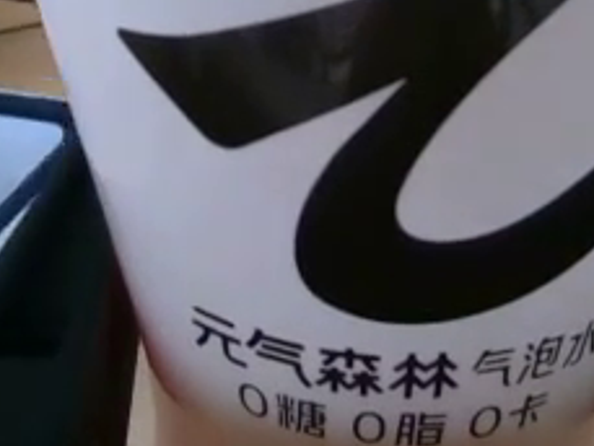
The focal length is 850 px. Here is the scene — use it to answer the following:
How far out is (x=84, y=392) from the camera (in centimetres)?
8.0

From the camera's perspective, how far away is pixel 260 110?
0.064 metres

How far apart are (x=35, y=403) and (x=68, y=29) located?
0.033m

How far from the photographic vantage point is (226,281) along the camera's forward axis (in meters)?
0.077

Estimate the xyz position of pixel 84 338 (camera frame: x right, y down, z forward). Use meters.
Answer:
(-0.020, 0.011, 0.084)

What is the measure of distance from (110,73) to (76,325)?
0.028m

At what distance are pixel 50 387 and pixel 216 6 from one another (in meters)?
0.039

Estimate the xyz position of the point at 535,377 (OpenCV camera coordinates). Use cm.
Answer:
(2.3, 1.5, 8.2)

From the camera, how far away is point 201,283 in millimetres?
79

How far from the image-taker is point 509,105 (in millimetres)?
63

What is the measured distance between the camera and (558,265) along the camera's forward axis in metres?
0.074

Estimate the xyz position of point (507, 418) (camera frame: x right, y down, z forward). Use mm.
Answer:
(21, 19, 84)

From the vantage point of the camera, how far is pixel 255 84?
0.063m

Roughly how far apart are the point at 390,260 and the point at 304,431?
0.024 meters

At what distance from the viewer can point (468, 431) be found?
8.5 cm

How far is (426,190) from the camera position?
67 mm
